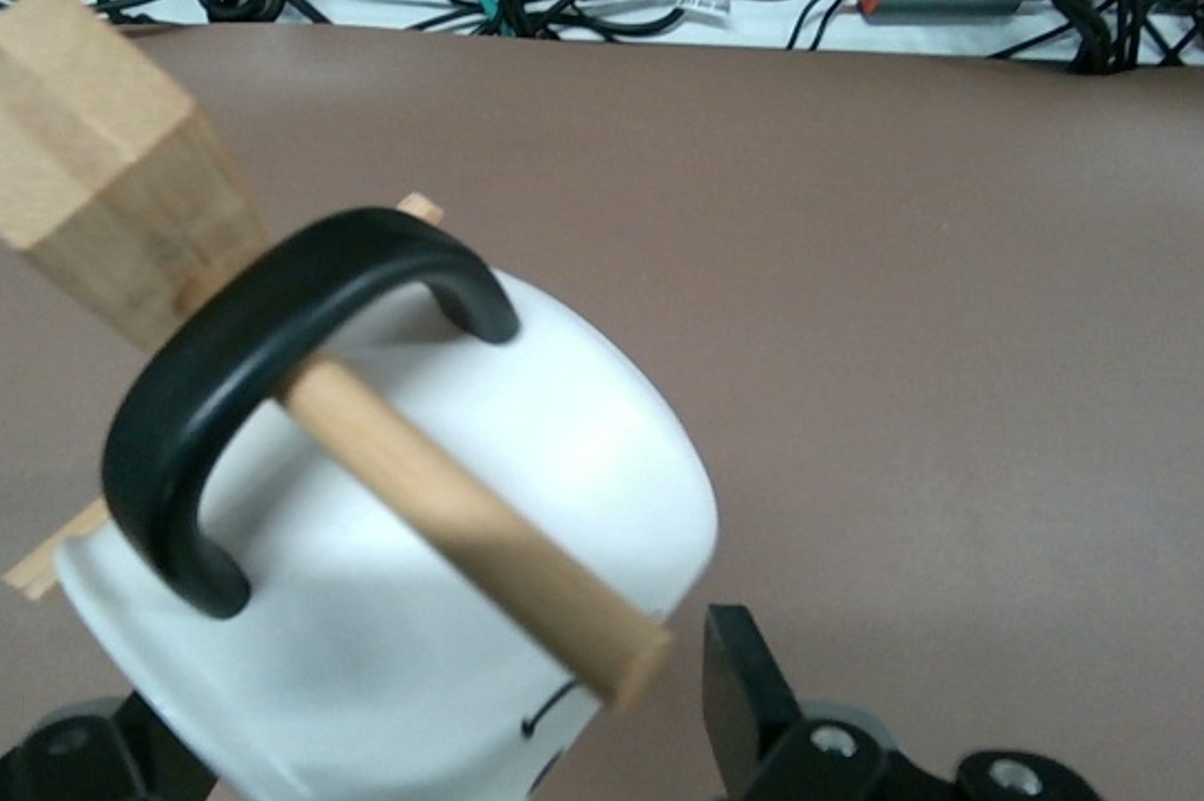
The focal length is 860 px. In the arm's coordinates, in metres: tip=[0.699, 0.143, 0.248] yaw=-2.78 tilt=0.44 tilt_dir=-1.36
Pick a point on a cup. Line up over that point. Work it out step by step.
Cup: at (348, 602)
Spot straight below the gripper: (477, 658)
Offset right in the picture ≈ -0.019 m
Offset up in the picture ≈ 0.009 m
Picture right, in the arm's axes = (cos(yaw), sin(yaw)) = (cos(-2.78), sin(-2.78)) = (-0.935, -0.354)
Picture up, in the arm's axes = (-sin(yaw), cos(yaw)) = (0.354, -0.935)
Move = offset right * picture right + offset up * picture up = -0.019 * (-0.935, -0.354) + 0.009 * (0.354, -0.935) = (0.021, -0.002) m
New position = tip + move = (0.699, 0.143) + (0.021, -0.002) = (0.720, 0.141) m
Length of the move = sqrt(0.021^2 + (-0.002)^2) = 0.021 m
Lined up already (within 0.02 m)? 0.021 >= 0.02, so no
